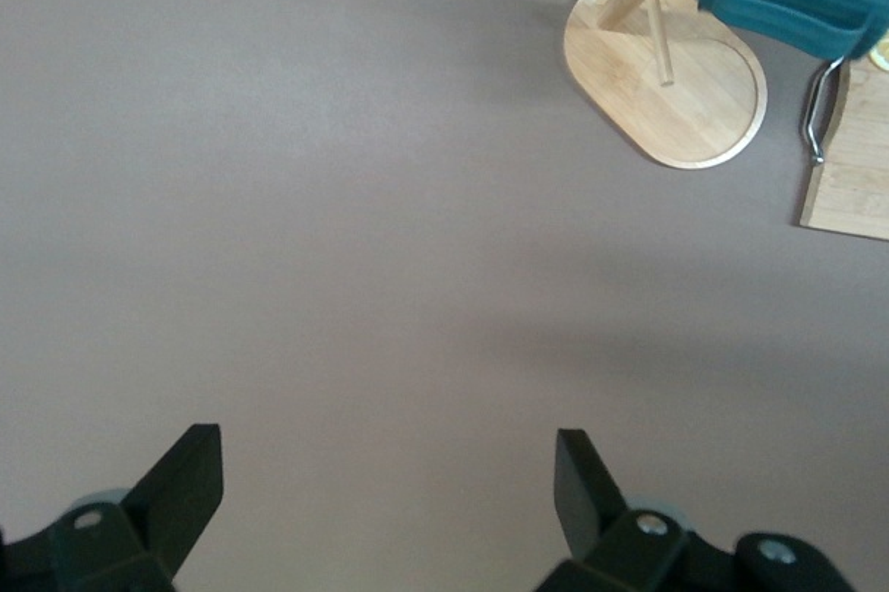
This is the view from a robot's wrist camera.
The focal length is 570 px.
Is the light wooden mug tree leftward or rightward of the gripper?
Right
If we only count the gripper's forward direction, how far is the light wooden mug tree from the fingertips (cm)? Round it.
Approx. 27 cm
